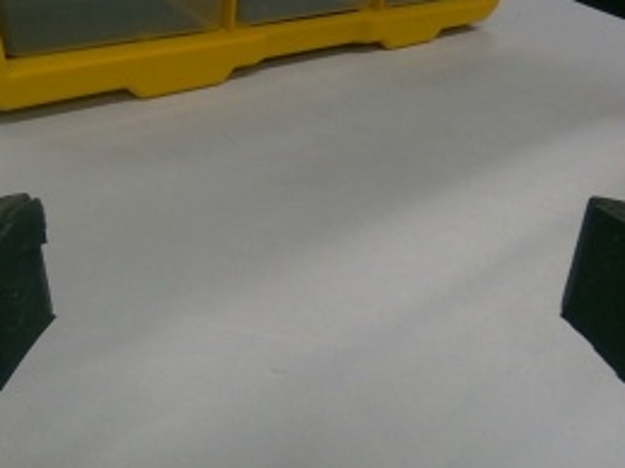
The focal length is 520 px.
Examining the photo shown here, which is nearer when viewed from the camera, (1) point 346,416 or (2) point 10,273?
(2) point 10,273

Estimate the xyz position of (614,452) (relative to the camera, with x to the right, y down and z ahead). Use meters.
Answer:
(0.088, 0.064, 0.157)

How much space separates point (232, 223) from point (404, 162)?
101 millimetres

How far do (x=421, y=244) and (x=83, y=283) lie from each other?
0.427 ft

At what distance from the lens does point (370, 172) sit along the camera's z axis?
0.252 meters

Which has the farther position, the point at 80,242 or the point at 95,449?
the point at 80,242

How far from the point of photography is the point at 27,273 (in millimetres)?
80

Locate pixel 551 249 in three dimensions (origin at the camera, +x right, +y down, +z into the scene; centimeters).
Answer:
(10.2, 0.7, 23.0)

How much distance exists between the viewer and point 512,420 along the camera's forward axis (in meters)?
0.159

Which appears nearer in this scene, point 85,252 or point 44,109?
point 85,252

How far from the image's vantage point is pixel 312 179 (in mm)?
239

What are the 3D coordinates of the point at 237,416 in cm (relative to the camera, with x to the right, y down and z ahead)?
(-2.1, 5.1, 14.3)

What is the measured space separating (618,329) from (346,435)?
8.2 cm

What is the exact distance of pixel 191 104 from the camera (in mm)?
273

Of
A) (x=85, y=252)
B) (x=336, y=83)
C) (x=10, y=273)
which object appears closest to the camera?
(x=10, y=273)

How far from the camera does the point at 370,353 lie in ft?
0.553

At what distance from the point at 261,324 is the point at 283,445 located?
42 millimetres

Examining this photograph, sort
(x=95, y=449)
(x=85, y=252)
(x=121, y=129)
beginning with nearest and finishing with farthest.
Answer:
1. (x=95, y=449)
2. (x=85, y=252)
3. (x=121, y=129)

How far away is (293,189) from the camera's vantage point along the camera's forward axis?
9.09 inches

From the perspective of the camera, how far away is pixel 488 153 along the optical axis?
288 millimetres

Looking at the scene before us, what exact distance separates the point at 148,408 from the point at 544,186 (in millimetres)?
219

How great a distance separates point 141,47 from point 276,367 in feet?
0.591

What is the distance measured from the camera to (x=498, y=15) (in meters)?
0.489
